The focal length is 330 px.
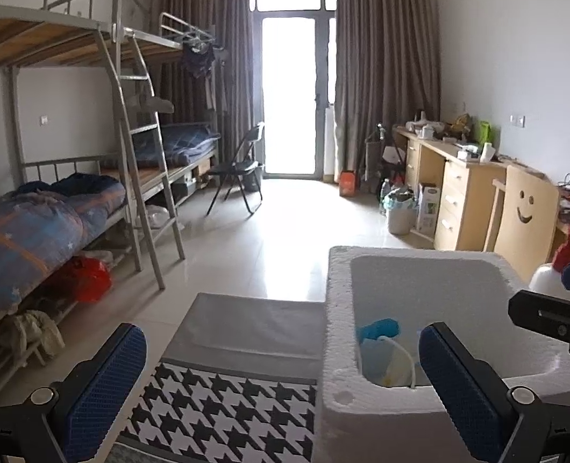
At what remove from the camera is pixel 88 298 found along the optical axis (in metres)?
1.494

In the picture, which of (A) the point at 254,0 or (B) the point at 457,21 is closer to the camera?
(B) the point at 457,21

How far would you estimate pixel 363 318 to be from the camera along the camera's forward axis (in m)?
0.287

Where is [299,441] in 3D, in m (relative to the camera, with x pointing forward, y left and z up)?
(0.274, -0.015, -0.202)

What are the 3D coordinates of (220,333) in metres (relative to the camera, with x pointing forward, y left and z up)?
(0.425, 0.086, -0.136)

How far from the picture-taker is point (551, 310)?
0.381 ft

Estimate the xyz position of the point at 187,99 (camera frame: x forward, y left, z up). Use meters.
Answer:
(3.497, 1.123, 1.524)

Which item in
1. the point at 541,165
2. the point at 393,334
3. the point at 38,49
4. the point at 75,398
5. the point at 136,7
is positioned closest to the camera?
the point at 75,398

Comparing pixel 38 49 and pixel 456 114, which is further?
pixel 456 114

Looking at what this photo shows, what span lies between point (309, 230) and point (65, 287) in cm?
180.0

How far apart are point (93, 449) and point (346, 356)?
14.1cm

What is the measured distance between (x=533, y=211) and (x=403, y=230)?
158.1 centimetres

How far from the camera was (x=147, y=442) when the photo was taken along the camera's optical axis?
0.259 metres

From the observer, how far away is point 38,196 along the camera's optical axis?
1.100m

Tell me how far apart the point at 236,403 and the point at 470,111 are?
3078 mm

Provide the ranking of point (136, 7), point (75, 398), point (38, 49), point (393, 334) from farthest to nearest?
point (136, 7) > point (38, 49) > point (393, 334) > point (75, 398)

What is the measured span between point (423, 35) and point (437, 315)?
3.808 meters

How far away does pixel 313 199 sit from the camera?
328.3 cm

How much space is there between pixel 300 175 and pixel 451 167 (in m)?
2.301

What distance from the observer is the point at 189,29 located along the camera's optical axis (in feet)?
8.110

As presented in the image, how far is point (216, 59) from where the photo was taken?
306.4 cm

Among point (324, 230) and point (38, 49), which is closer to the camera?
point (38, 49)

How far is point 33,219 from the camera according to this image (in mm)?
946
